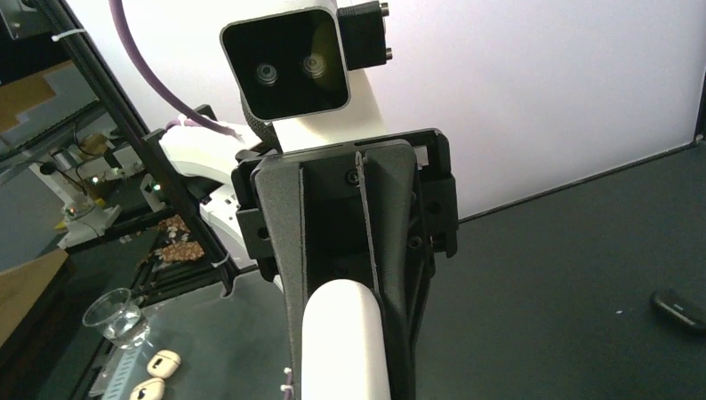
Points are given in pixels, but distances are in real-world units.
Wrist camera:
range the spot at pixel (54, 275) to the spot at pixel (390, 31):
2539 mm.
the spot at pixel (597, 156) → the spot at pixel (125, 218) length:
1313 mm.
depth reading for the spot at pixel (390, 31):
606 mm.
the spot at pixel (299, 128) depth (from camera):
169 mm.
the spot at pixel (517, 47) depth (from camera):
641 mm.
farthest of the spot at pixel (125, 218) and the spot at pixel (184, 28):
The spot at pixel (125, 218).
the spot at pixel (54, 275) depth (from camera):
2234 mm.
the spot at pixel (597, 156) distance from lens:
764 mm.
